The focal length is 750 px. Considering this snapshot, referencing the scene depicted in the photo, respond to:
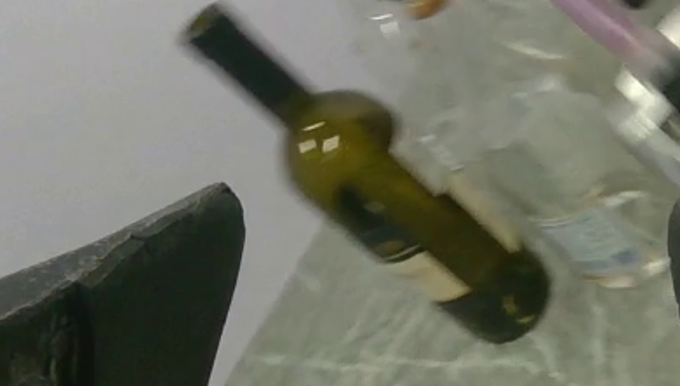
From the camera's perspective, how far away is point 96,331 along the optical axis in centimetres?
10.1

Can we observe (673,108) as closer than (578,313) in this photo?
Yes

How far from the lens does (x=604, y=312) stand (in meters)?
0.475

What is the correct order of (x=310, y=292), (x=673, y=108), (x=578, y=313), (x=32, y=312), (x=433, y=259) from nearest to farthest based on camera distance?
(x=32, y=312) < (x=673, y=108) < (x=433, y=259) < (x=578, y=313) < (x=310, y=292)

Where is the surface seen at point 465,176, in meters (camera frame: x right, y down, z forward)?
(0.078, -0.010, 0.461)

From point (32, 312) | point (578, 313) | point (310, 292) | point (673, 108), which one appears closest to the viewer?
point (32, 312)

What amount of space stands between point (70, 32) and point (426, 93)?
1.026ft

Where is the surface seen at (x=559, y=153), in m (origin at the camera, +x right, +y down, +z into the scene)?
(0.127, -0.022, 0.421)

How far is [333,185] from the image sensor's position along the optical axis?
426 millimetres

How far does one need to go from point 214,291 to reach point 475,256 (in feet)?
1.121

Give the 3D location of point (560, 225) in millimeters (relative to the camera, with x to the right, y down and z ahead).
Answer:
(130, 19, 429)

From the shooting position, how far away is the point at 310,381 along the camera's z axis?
640 millimetres

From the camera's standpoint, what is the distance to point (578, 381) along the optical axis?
460mm

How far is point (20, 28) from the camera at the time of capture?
617 mm

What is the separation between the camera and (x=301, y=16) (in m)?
0.748

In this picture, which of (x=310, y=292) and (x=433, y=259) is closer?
(x=433, y=259)

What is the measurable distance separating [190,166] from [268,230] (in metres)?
0.098

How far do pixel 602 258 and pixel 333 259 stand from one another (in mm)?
319

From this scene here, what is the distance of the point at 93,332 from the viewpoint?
0.101 metres

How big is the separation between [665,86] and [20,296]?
139 millimetres

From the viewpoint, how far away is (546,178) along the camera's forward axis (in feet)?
1.351

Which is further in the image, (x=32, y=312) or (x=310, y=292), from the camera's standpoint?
(x=310, y=292)

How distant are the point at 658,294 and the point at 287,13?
0.450 meters
